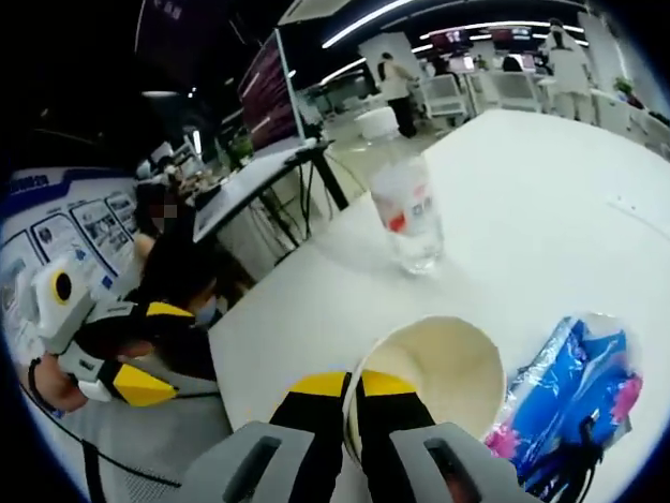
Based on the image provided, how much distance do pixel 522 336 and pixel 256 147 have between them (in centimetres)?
67.2

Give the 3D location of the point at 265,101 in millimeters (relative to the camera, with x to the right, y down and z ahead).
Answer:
(-151, -319, 389)

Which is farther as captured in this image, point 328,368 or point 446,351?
point 328,368

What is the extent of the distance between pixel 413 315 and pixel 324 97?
15.448 feet

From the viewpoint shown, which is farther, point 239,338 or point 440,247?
point 239,338

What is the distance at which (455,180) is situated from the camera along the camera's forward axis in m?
0.357

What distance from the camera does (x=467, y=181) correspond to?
33.8 cm

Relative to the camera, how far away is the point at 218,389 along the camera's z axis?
0.806 ft

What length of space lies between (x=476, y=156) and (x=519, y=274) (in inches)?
13.15

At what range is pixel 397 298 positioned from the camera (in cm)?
23.8

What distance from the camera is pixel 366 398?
0.231 feet

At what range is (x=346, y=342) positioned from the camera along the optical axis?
0.737 feet

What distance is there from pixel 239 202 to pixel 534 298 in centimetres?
40.7

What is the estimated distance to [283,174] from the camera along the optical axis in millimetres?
354

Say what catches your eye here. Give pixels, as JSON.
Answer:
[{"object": "black cable", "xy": [567, 472]}]

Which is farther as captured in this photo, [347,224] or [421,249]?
[347,224]

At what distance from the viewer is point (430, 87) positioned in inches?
76.01

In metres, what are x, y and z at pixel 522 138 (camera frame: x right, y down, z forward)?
(0.464, -0.294, 0.371)
